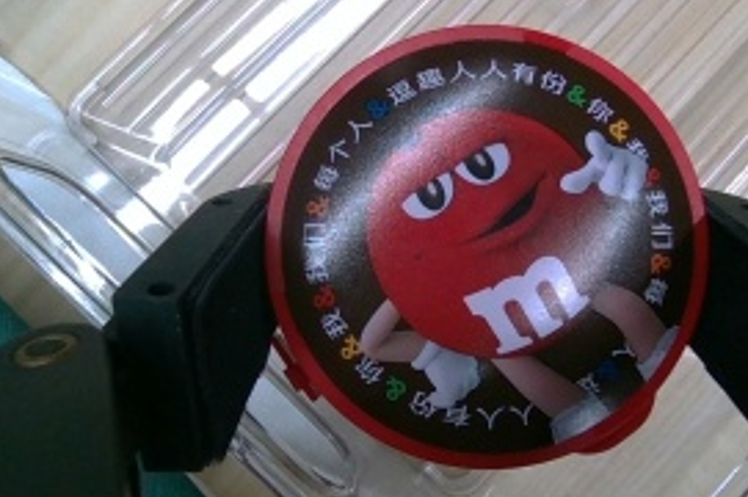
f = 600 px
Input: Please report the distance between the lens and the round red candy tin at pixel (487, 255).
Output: roughly 7.4 cm
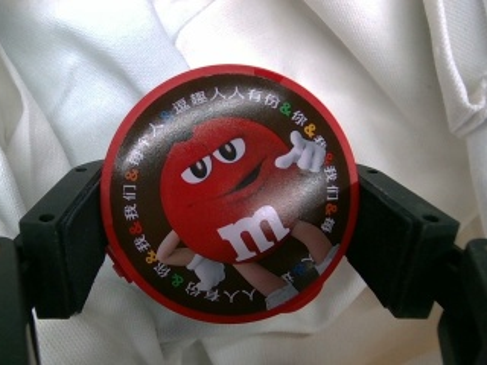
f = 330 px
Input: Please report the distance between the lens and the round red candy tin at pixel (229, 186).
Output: roughly 7.1 cm
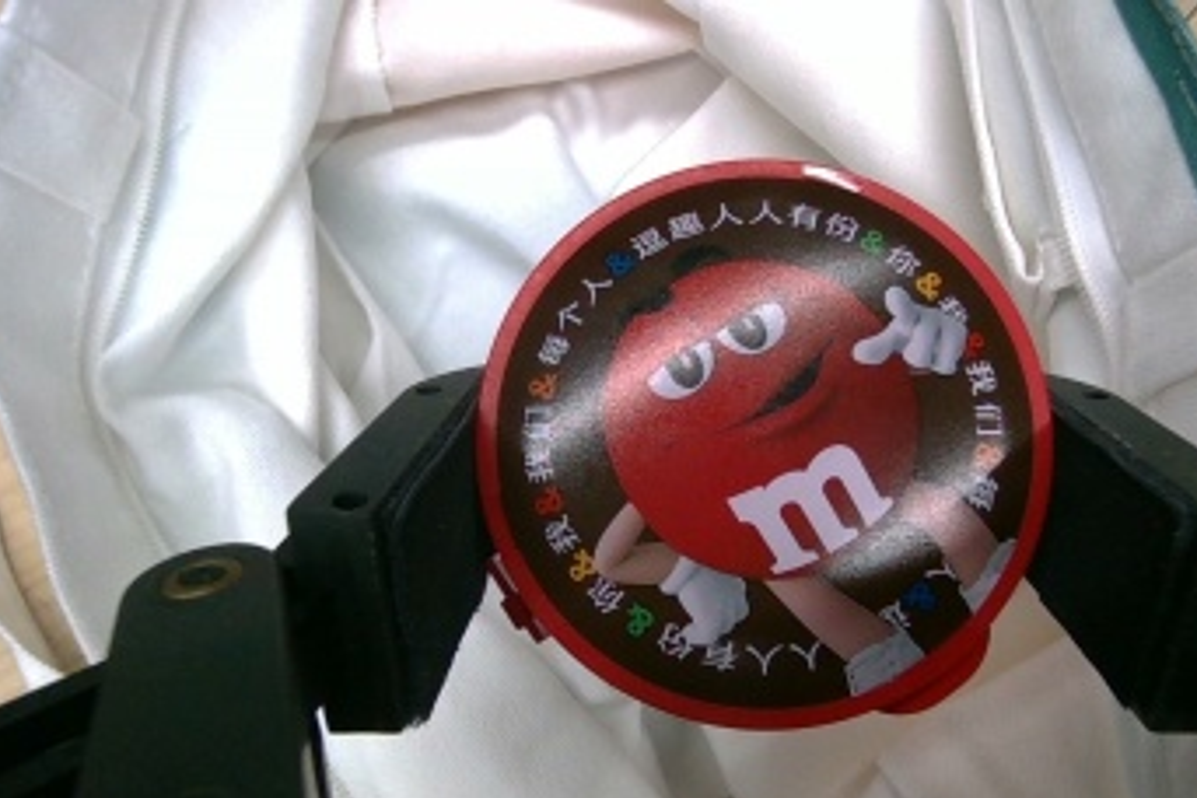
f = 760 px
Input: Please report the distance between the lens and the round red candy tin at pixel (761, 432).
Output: roughly 7.7 cm
